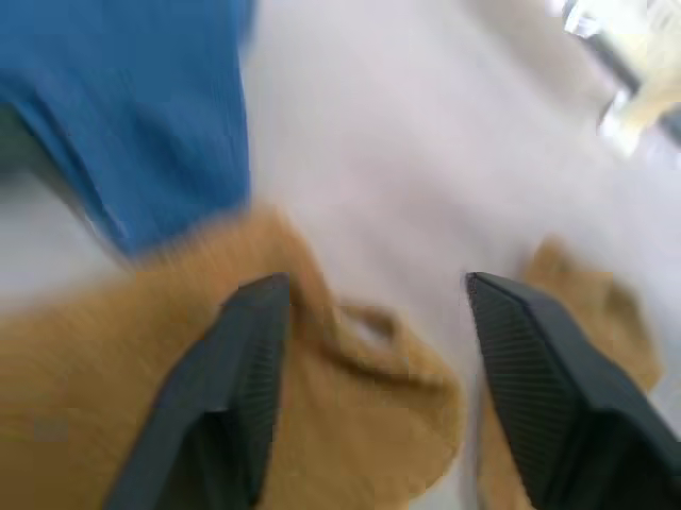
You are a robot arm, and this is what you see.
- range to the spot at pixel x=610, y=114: 46.9 cm
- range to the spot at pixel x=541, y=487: 6.8 cm
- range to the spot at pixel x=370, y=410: 12.7 cm
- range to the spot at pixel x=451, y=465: 13.6 cm
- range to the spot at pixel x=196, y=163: 13.0 cm
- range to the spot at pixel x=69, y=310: 10.3 cm
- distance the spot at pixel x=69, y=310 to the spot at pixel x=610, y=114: 55.2 cm
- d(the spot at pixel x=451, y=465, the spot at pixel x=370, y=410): 3.5 cm
